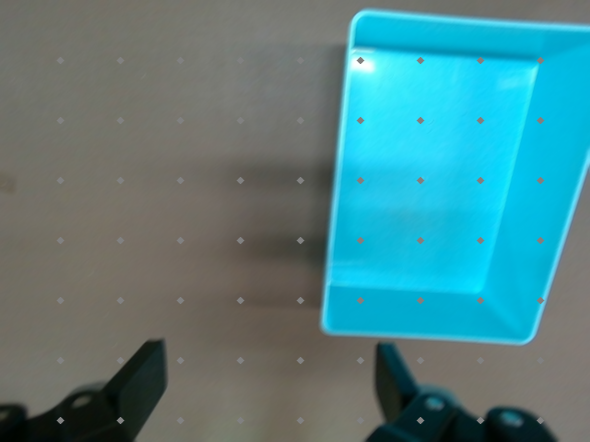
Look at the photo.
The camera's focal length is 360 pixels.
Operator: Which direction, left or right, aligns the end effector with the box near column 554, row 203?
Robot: right
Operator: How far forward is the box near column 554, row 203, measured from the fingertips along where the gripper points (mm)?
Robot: 214 mm
